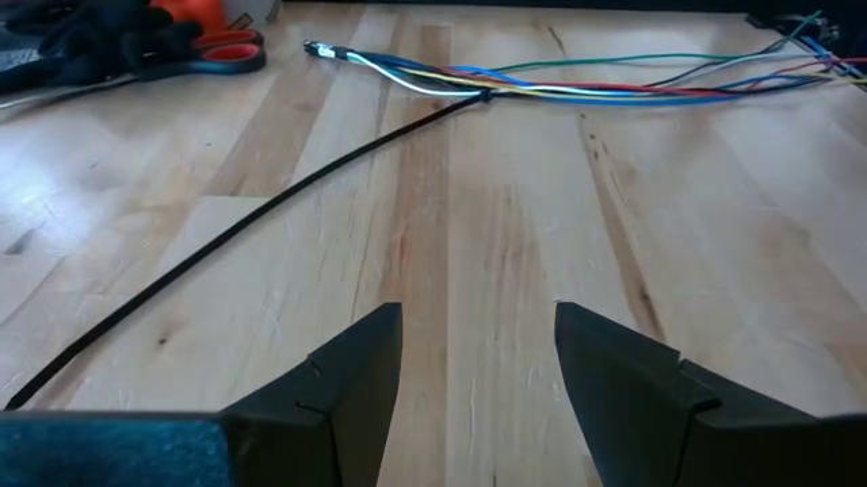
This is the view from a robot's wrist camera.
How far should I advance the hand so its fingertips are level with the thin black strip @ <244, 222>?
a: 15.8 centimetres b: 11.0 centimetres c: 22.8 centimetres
b

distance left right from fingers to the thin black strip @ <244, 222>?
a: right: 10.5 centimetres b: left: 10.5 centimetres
b

